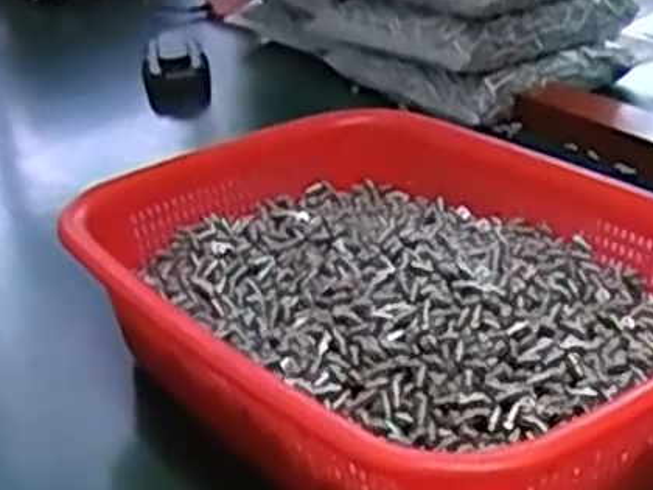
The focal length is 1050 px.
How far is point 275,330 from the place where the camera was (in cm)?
43.1

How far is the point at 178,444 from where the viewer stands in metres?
0.54

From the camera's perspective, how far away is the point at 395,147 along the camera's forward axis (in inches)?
22.37

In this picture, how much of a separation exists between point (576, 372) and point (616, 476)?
0.152 ft

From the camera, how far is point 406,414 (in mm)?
373

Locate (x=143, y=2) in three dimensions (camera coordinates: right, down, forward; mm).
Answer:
(-209, -279, 1235)

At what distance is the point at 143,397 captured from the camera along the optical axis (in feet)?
1.71

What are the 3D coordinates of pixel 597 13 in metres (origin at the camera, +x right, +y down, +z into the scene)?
(0.202, -0.172, 0.775)

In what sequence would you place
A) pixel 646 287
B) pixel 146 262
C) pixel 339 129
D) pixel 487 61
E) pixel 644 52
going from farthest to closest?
1. pixel 644 52
2. pixel 487 61
3. pixel 339 129
4. pixel 146 262
5. pixel 646 287

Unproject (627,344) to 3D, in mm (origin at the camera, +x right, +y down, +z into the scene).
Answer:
(117, 39, 403)

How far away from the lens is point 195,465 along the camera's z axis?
1.800 feet

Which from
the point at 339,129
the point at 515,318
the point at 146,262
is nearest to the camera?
the point at 515,318

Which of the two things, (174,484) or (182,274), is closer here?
(182,274)

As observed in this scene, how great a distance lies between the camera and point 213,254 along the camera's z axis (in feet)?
1.67

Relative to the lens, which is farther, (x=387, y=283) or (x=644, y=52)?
(x=644, y=52)

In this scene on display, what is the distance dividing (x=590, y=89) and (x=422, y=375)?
0.47 meters

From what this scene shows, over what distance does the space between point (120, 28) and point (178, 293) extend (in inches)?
34.58

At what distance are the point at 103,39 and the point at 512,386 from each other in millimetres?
1058

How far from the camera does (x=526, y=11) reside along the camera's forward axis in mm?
733

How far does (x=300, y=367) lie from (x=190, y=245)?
0.439ft

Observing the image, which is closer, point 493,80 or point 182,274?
point 182,274

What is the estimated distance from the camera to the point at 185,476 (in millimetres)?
555
